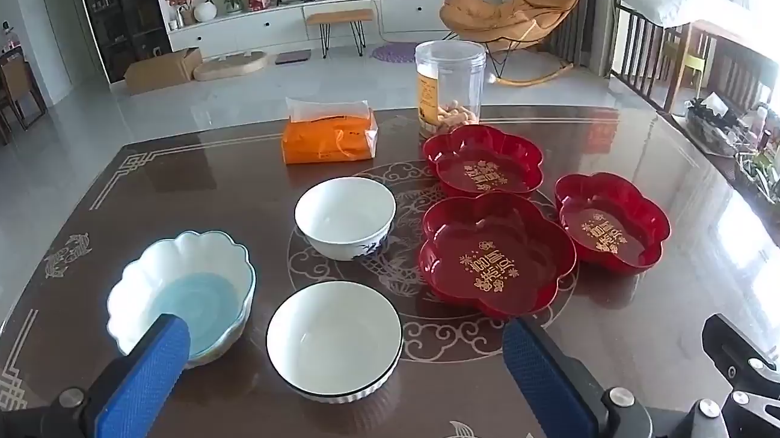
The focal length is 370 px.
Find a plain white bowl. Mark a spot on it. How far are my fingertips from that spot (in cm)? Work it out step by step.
Where the fingertips would meet: pixel (343, 308), depth ≈ 13.1 cm
Plain white bowl: pixel (333, 342), depth ≈ 32.3 cm
Forward = object depth - fingertip depth = 32.3 - 13.1 = 19.2 cm
Right of the fingertips ≈ -1.0 cm
Down from the fingertips ≈ 8.4 cm
Total distance = √(forward² + right² + down²) = √(19.2² + (-1.0)² + 8.4²) = 21.0 cm
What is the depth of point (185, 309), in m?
0.39
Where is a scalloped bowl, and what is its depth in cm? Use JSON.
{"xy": [474, 160], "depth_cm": 54.7}
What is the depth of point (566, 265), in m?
0.35
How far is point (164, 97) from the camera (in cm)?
250.9
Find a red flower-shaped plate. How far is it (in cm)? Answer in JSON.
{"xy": [494, 255], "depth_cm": 40.2}
